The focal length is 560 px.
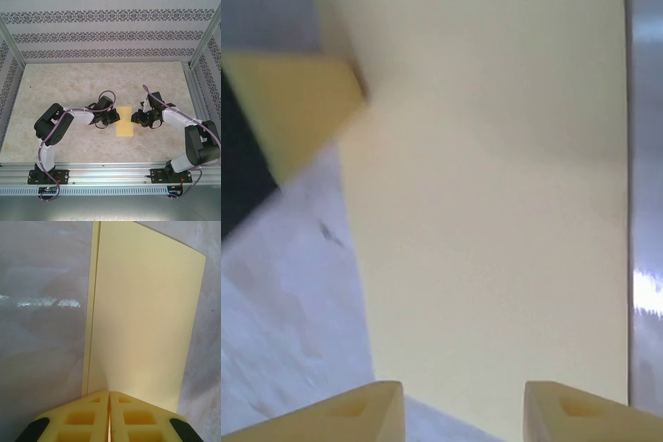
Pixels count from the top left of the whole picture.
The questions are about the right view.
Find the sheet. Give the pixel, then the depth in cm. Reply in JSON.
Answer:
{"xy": [484, 135], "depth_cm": 14.1}

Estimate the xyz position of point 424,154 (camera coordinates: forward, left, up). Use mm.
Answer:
(157, 5, 19)

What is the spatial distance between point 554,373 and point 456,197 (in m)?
0.055

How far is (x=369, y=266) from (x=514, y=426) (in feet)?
0.227

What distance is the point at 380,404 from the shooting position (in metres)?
0.081

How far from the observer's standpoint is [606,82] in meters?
0.116

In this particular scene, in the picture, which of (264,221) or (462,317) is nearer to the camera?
(462,317)

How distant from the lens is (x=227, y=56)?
134mm

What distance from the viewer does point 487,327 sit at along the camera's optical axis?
0.163 metres

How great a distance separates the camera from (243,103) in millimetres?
135

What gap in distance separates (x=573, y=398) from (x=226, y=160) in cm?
9.4

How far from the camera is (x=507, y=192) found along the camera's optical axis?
142 mm

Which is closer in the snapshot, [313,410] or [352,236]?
[313,410]

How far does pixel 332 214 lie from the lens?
0.635 feet

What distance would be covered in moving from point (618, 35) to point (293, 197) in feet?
0.443

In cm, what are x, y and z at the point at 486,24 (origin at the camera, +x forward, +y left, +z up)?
(13.0, -1.1, 4.7)

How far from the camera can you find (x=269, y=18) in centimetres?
18.2

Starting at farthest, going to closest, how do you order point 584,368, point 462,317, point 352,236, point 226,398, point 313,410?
point 226,398
point 352,236
point 462,317
point 584,368
point 313,410
